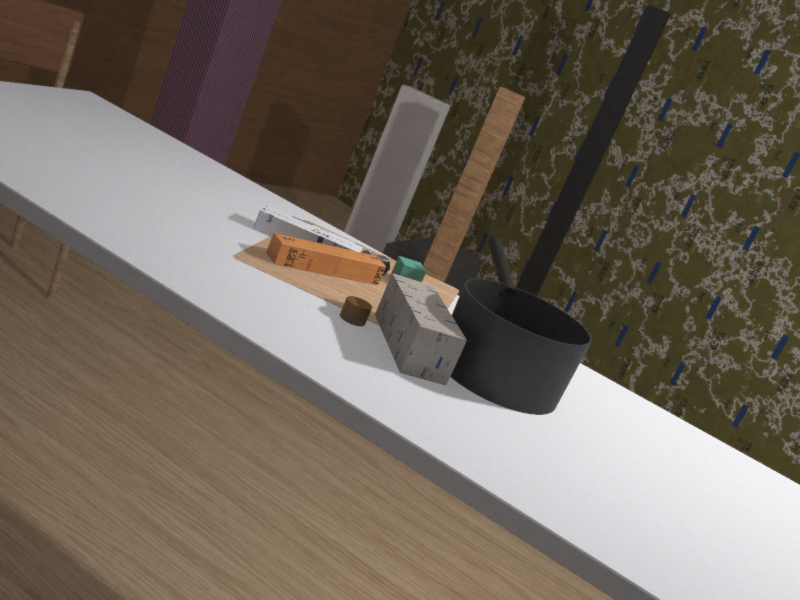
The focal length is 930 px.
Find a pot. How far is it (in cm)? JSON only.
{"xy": [512, 351], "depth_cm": 125.4}
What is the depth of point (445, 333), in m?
1.237
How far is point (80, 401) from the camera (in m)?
2.513
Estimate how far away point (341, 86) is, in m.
5.388
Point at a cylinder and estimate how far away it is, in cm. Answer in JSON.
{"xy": [355, 311], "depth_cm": 133.8}
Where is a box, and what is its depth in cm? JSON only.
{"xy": [419, 330], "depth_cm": 122.7}
